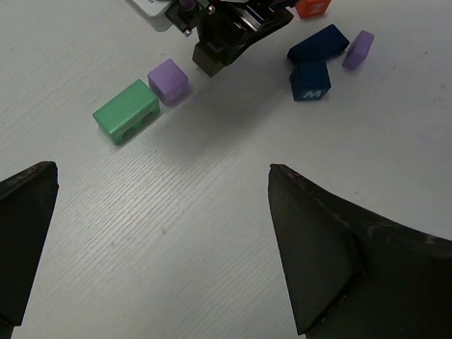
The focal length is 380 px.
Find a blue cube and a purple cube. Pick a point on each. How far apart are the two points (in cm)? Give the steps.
Blue cube: pixel (310, 82), depth ≈ 37.1 cm
Purple cube: pixel (169, 84), depth ≈ 37.1 cm
Offset across the image ≈ 13.9 cm
Depth offset = 37.1 − 37.1 = 0.0 cm
Total distance = √(offset across the image² + depth offset²) = √(13.9² + 0.0²) = 13.9 cm
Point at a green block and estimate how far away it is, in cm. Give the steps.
Location: (121, 118)
Edges: (104, 131), (153, 94)
Size in pixels = √((153 − 104)² + (131 − 94)²) = 61 px
Real size ≈ 5.9 cm
Depth = focal length × real size / size in pixels = 380 × 5.9 / 61 = 36.8 cm
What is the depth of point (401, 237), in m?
0.076
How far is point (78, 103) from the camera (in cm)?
39.8
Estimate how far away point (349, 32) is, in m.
0.423
